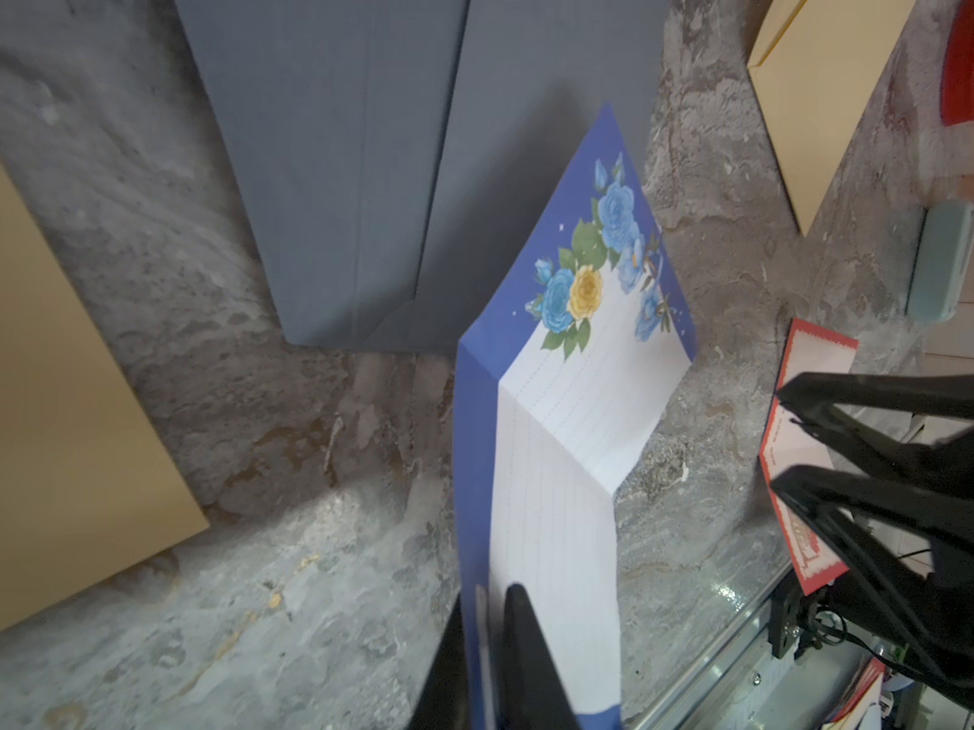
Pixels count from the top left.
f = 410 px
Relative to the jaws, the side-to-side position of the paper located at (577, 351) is 1.1 inches to the right.
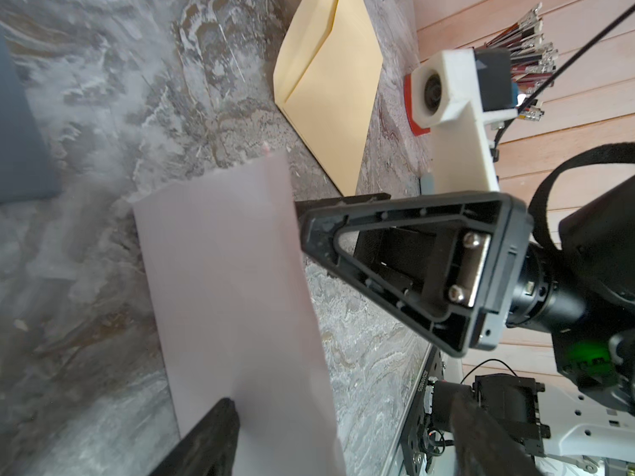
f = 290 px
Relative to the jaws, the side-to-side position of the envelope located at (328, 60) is 0.6 inches to the left.
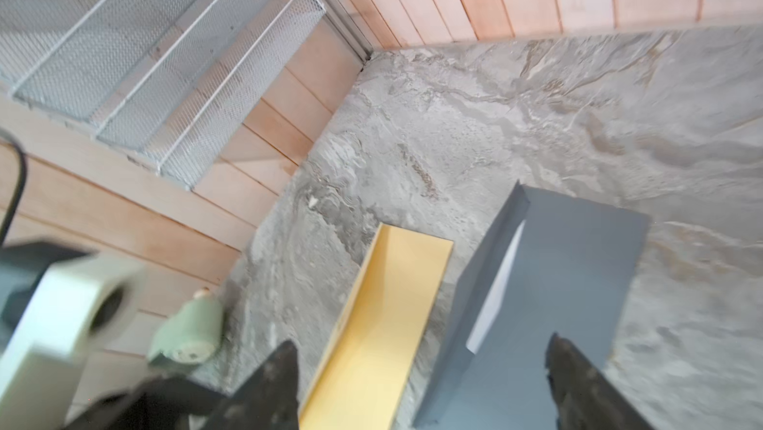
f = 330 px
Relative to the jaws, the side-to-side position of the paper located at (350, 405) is 3.0 inches to the left.
